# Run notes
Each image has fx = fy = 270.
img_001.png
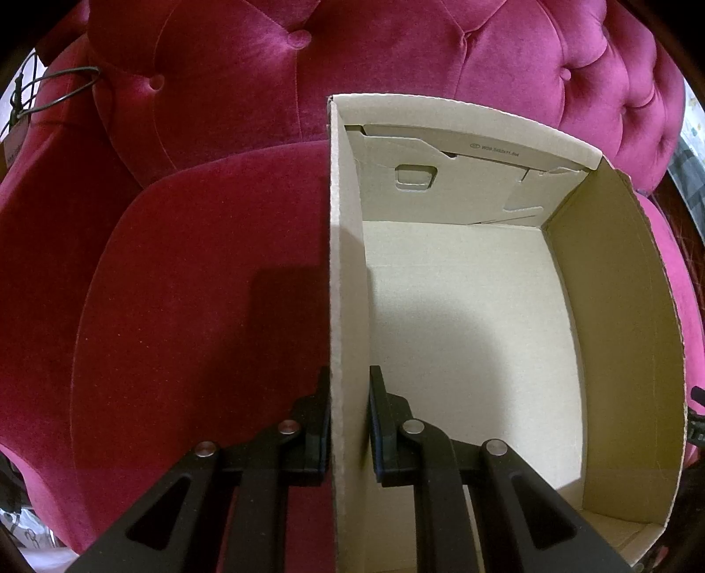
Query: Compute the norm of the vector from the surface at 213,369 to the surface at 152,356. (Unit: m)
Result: 0.066 m
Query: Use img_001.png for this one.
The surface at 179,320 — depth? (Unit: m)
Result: 0.195 m
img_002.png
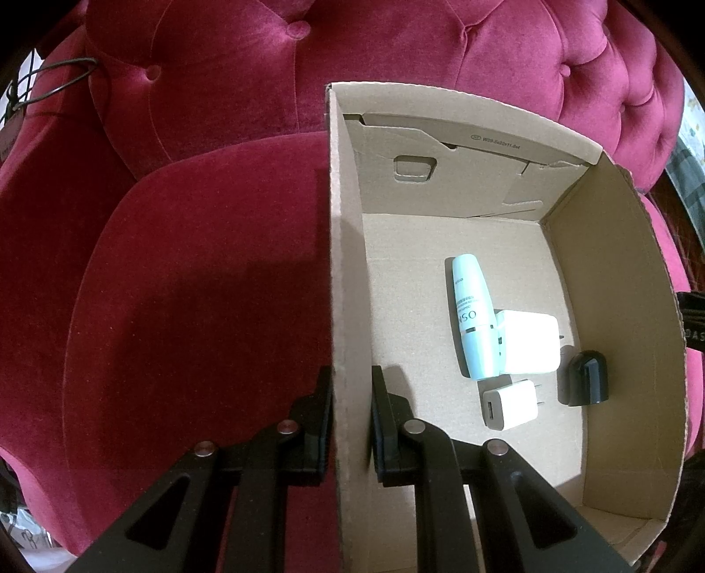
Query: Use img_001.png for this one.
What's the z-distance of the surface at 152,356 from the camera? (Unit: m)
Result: 0.183 m
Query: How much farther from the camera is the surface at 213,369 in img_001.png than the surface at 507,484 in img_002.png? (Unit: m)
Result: 0.130 m
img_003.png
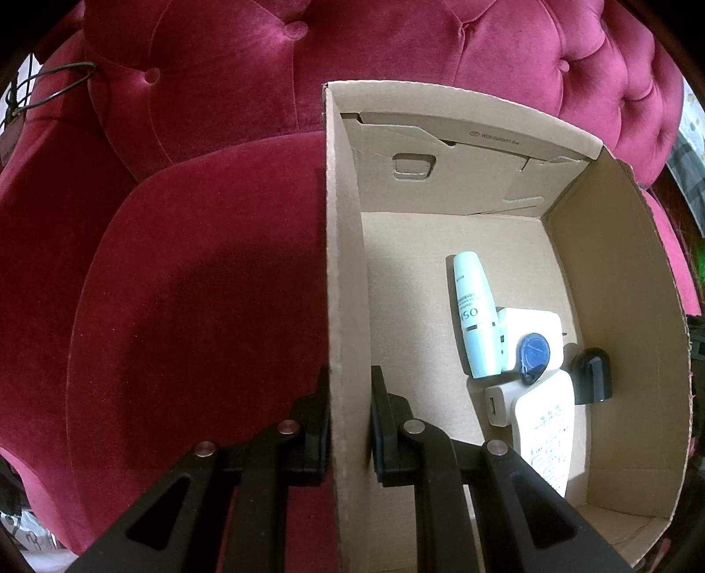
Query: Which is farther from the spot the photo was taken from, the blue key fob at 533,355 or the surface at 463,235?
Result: the surface at 463,235
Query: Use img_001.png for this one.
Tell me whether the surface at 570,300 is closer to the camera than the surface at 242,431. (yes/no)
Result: no
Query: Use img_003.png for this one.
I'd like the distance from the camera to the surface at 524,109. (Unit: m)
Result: 0.110 m
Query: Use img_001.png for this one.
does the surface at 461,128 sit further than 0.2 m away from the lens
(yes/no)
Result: no
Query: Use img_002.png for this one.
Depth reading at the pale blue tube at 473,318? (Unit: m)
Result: 0.163 m
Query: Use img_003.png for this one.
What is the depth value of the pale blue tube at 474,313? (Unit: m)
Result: 0.162 m
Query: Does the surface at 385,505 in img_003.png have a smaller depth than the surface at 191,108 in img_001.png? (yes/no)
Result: yes
